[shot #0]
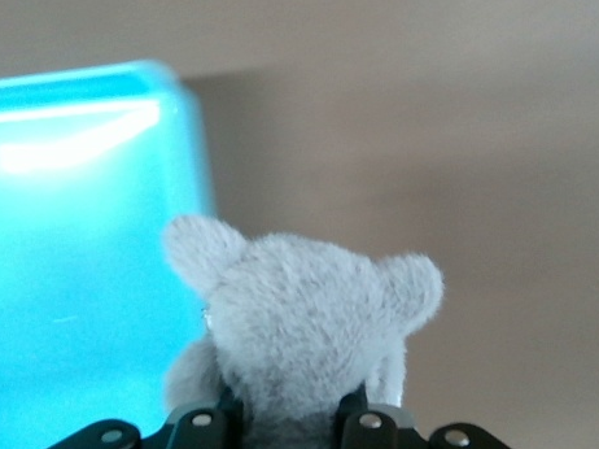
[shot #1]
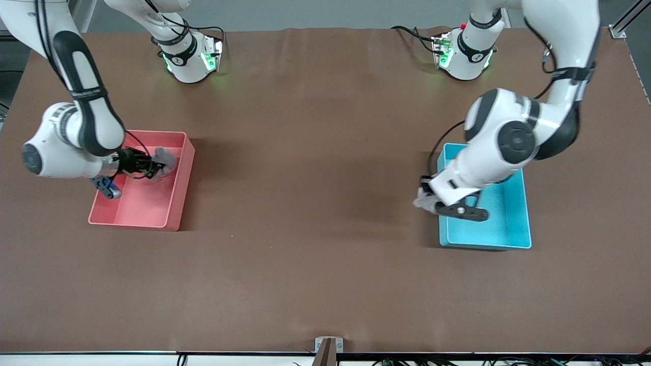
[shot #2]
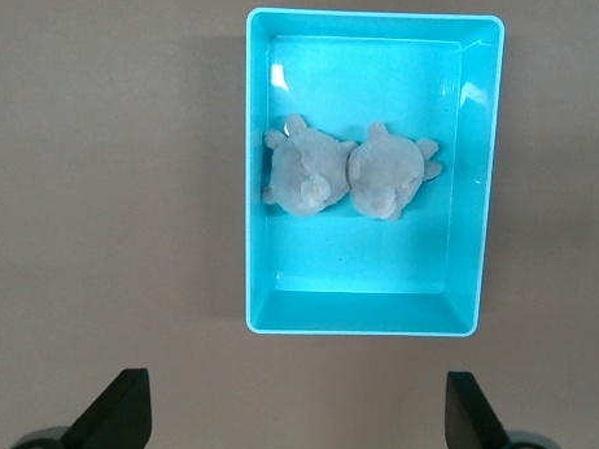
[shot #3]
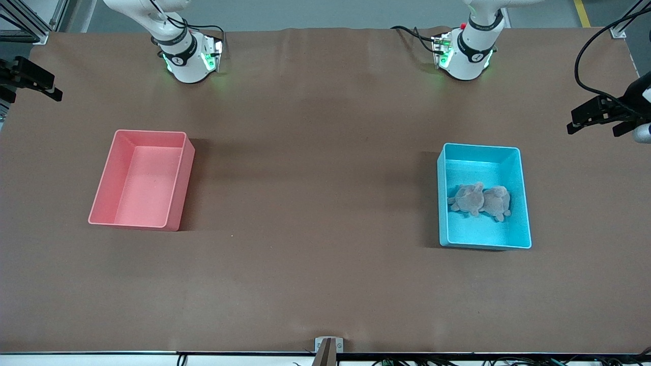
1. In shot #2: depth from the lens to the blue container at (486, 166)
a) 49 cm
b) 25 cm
a
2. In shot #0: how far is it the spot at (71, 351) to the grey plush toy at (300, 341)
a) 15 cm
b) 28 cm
b
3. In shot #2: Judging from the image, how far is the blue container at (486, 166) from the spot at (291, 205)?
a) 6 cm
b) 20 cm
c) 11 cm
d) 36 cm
b
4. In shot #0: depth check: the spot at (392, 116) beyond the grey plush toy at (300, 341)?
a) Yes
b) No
a
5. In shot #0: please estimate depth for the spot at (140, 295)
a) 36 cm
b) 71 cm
a
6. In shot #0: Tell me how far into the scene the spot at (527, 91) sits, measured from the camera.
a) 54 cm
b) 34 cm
b
